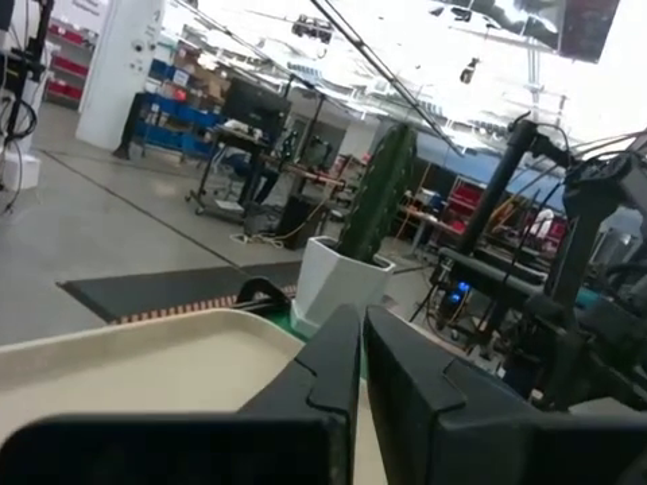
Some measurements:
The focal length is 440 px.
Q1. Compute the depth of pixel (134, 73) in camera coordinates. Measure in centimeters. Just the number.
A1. 542

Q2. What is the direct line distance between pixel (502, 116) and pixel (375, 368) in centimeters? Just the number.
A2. 616

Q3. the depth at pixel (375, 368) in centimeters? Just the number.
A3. 9

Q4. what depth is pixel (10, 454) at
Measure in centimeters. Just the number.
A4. 3

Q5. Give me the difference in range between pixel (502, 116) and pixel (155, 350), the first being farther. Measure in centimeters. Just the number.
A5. 512

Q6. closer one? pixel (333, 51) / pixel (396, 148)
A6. pixel (396, 148)

